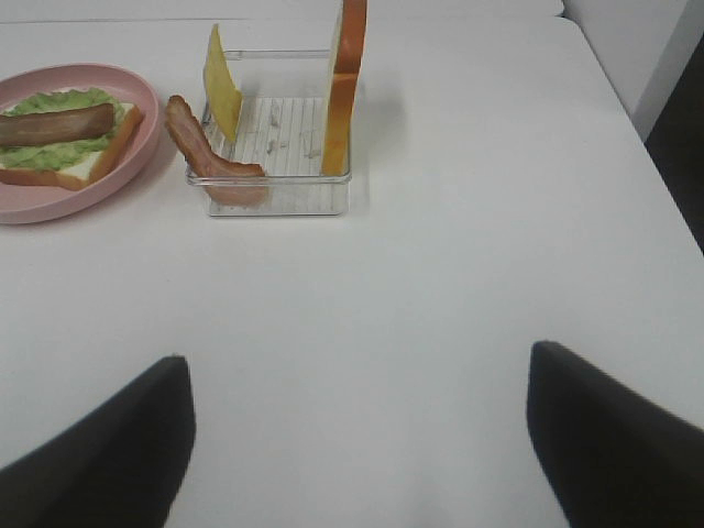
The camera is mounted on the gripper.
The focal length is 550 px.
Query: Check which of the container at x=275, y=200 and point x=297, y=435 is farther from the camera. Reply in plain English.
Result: My answer is the container at x=275, y=200.
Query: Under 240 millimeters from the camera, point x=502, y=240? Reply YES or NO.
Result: NO
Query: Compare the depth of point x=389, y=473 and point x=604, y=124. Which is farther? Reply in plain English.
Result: Point x=604, y=124 is the more distant one.
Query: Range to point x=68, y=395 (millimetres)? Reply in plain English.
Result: That's 372 millimeters.
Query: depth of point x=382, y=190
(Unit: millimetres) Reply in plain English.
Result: 495 millimeters, roughly.
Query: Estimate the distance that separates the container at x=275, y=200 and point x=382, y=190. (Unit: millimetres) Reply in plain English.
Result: I'd say 98 millimeters.
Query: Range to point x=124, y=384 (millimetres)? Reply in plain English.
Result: Its depth is about 376 millimeters.
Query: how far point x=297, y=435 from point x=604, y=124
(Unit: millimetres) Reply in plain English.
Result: 422 millimeters
